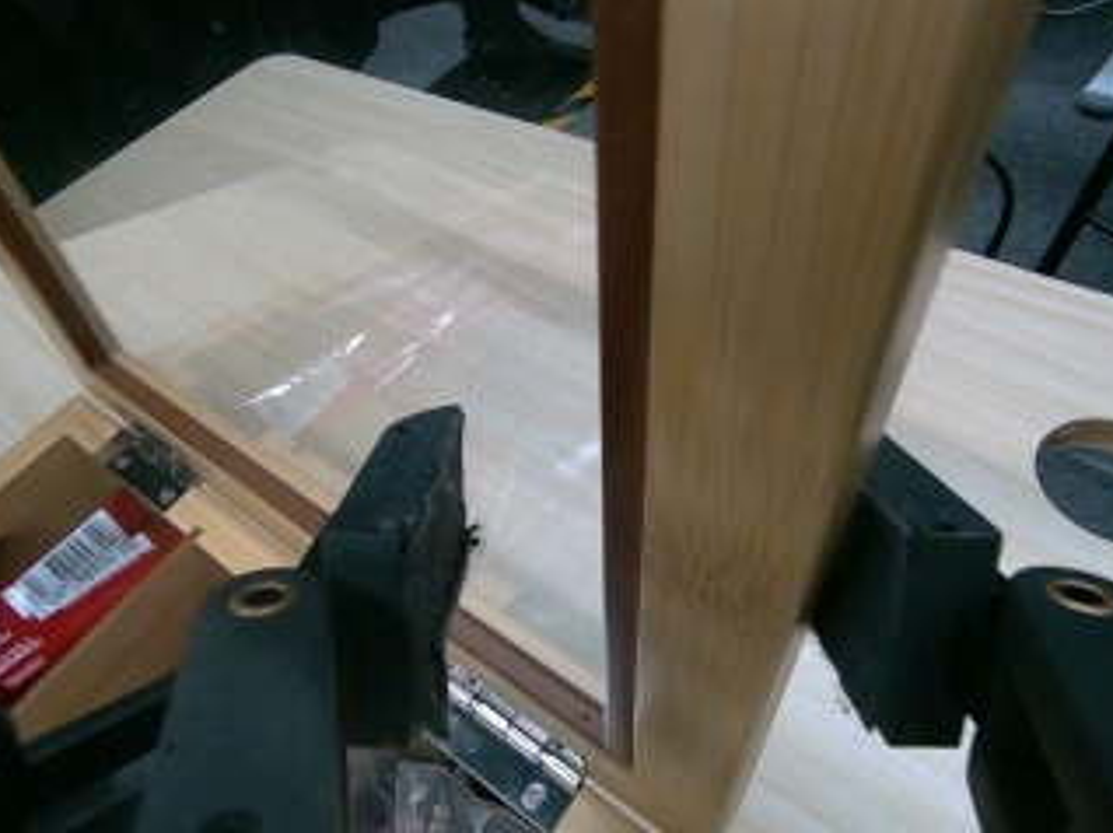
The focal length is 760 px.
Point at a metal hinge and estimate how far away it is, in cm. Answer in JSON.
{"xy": [509, 750], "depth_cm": 16.0}
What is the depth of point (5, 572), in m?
0.231
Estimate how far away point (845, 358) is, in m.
0.053
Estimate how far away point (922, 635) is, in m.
0.071
